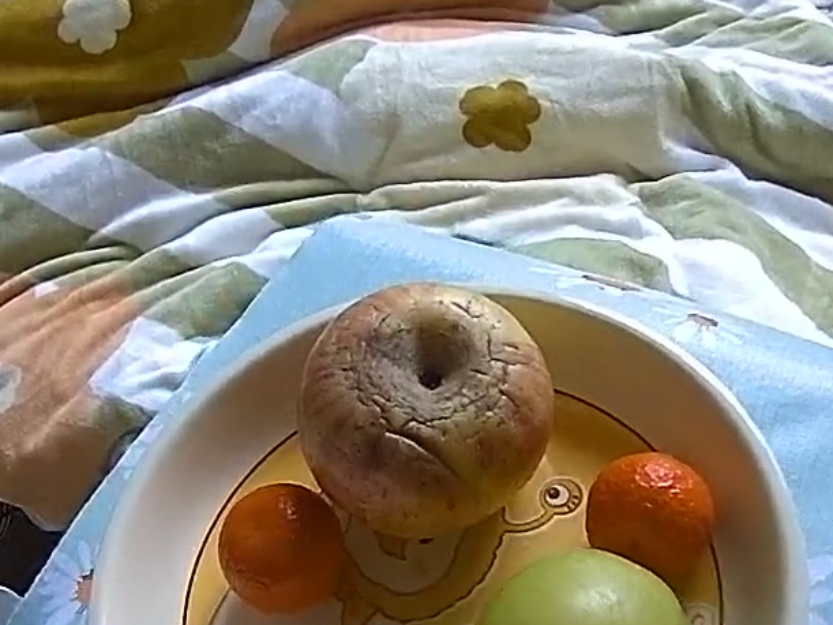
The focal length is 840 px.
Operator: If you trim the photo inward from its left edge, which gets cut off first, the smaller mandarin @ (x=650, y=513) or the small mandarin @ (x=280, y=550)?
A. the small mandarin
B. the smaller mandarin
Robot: A. the small mandarin
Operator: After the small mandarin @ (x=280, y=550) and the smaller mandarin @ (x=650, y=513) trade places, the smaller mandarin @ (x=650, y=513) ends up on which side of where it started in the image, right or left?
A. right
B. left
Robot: B. left
